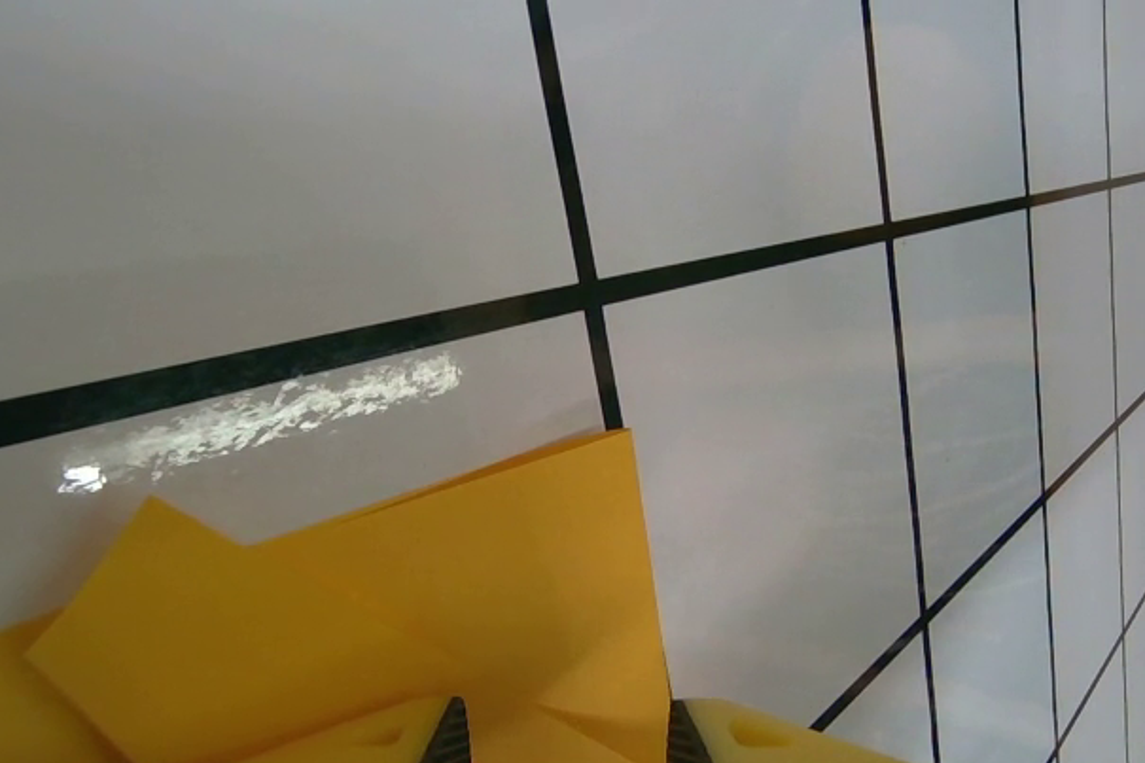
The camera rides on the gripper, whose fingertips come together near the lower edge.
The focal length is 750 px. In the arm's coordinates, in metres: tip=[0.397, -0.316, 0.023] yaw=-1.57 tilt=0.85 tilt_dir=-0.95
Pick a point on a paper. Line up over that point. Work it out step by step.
Paper: at (428, 585)
Going straight down, the gripper lands at: (508, 707)
Offset right in the image ≈ -0.012 m
Offset up in the image ≈ 0.018 m
Image right, in the arm's axes = (cos(yaw), sin(yaw)) = (cos(-1.57), sin(-1.57)) = (0.001, -1.000)
Image up, in the arm's axes = (-sin(yaw), cos(yaw)) = (1.000, 0.001)
Move = offset right × image right + offset up × image up = -0.012 × (0.001, -1.000) + 0.018 × (1.000, 0.001) = (0.018, 0.012) m
New position = tip + move = (0.397, -0.316) + (0.018, 0.012) = (0.415, -0.304) m
Distance to move = √(0.018² + 0.012²) = 0.022 m
Lined up before the move (within 0.02 m)? 0.022 ≥ 0.02, so no
